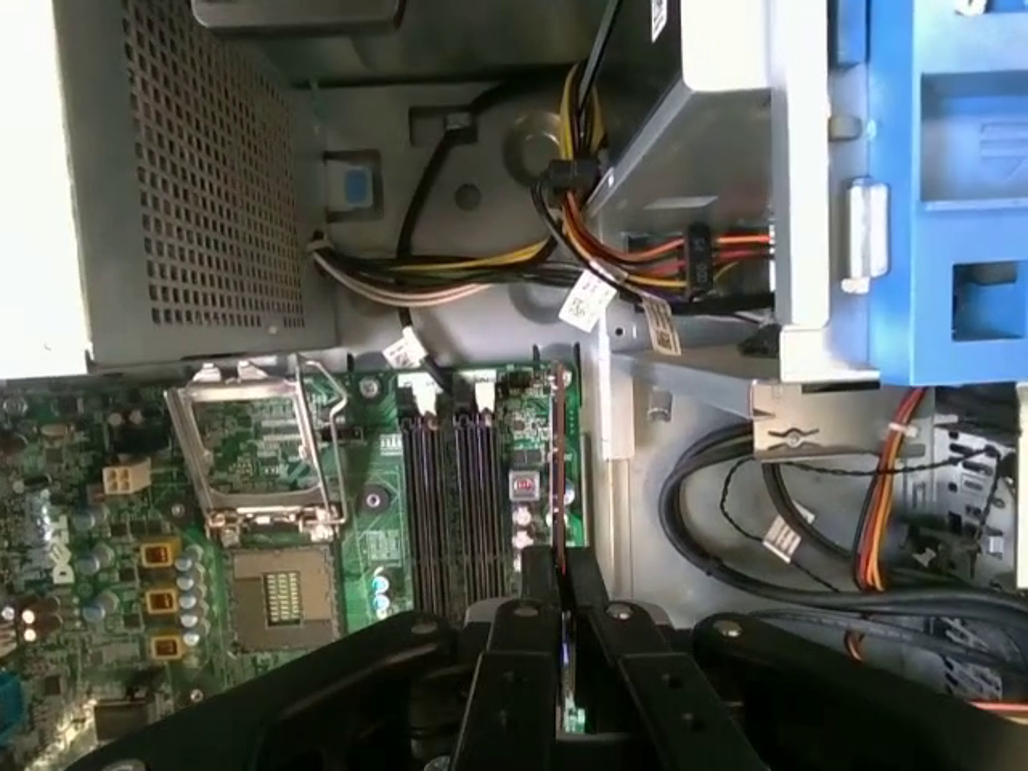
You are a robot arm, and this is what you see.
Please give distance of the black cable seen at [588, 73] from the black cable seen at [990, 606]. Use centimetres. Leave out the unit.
21.6
